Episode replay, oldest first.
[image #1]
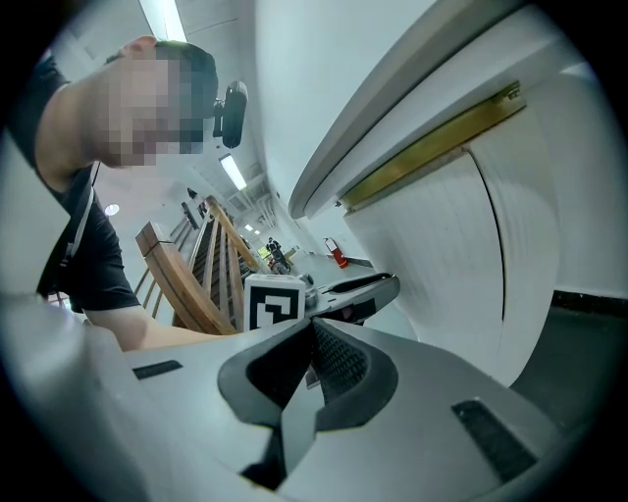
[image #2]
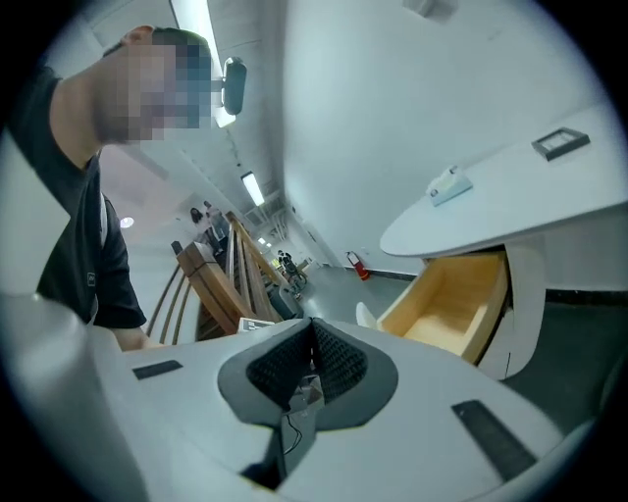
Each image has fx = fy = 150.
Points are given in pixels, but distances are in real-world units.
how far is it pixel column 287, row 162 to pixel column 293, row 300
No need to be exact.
Approximately 2.1 metres

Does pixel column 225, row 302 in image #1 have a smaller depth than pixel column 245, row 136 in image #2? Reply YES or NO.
YES

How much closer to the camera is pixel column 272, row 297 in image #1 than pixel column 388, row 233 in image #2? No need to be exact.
0.3 metres

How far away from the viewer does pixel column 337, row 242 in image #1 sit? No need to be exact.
Approximately 1.9 metres

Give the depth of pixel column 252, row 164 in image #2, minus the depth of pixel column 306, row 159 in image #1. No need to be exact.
1.0 metres

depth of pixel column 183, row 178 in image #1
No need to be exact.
Approximately 1.5 metres

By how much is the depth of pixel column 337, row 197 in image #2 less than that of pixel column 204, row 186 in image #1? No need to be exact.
0.5 metres

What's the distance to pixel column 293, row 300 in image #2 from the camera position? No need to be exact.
Approximately 2.3 metres

